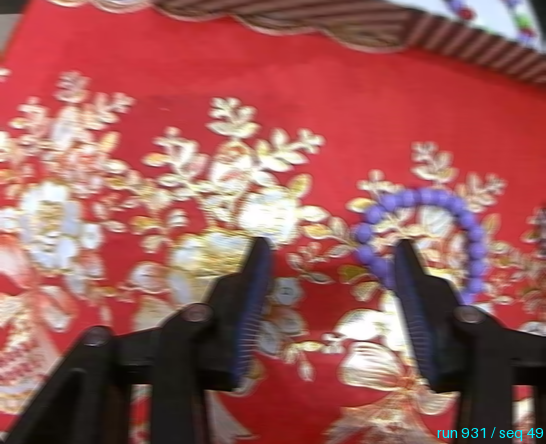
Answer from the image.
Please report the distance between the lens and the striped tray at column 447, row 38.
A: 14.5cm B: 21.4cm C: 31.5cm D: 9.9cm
A
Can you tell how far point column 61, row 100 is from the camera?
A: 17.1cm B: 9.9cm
A
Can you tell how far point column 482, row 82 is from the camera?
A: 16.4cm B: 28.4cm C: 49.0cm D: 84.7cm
A
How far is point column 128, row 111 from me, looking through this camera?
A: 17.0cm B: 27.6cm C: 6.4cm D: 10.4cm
A
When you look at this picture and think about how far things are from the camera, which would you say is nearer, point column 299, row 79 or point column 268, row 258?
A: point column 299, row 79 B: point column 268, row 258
B
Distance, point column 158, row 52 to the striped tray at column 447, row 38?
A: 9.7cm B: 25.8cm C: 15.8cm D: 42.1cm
C
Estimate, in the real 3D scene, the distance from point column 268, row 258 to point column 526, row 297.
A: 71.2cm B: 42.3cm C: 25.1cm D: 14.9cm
D
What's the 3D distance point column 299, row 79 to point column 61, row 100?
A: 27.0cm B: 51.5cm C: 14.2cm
C
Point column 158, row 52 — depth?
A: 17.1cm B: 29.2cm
A
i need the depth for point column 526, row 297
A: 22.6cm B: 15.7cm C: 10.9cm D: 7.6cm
B
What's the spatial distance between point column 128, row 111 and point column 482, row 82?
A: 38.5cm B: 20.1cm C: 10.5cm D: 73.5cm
B
